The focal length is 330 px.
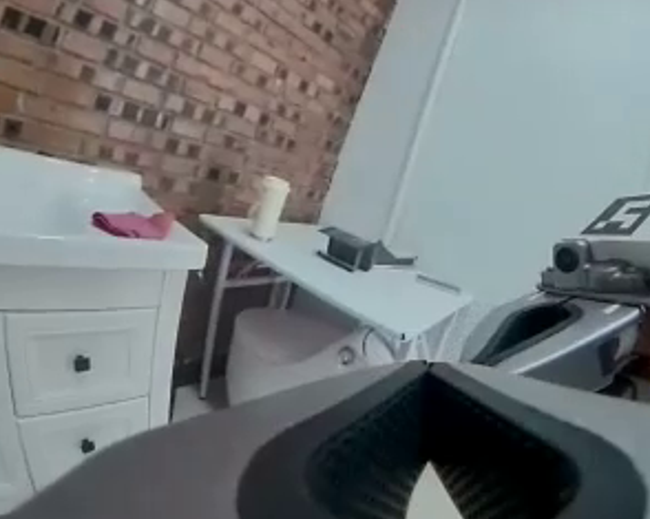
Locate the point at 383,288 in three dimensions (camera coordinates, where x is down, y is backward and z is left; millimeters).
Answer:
(86, -971, -167)

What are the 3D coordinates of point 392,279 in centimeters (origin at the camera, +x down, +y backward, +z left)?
(6.9, -109.4, -21.8)

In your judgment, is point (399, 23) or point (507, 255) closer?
point (507, 255)

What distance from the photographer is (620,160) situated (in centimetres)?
82.4

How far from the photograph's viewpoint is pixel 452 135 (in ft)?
4.080

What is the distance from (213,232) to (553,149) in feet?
4.414

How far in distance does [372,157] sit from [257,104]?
0.583m

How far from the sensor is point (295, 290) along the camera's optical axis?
5.507ft

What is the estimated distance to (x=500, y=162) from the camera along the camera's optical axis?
3.665 feet

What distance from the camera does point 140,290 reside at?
2.235 ft

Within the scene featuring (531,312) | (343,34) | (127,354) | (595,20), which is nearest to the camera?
(531,312)

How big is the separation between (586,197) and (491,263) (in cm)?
43.7

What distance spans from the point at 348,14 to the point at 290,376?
4.862 feet

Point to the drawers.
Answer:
[80, 358]

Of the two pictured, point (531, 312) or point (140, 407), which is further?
point (140, 407)

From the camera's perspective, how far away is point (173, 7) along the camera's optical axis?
0.845m

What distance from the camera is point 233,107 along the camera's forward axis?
1151 millimetres

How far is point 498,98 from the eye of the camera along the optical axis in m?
1.102
